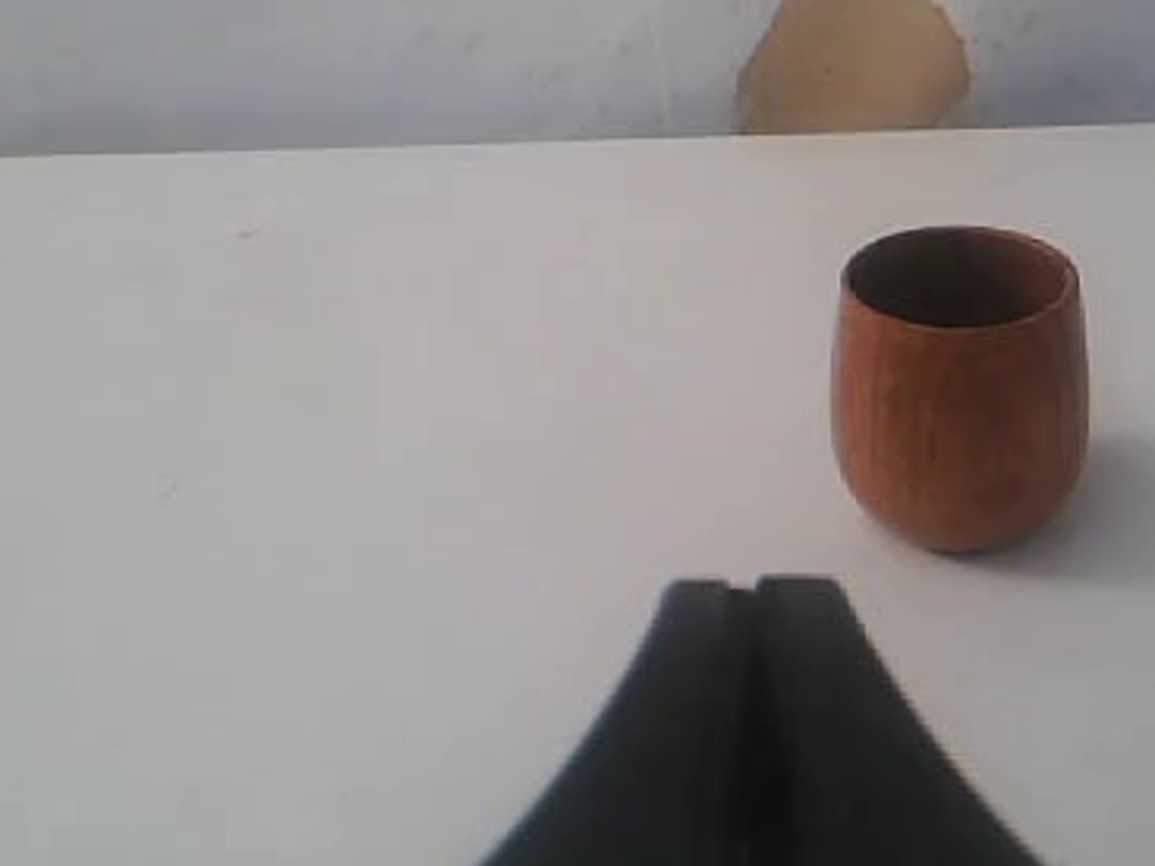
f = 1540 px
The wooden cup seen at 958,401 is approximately 2.7 inches in width.
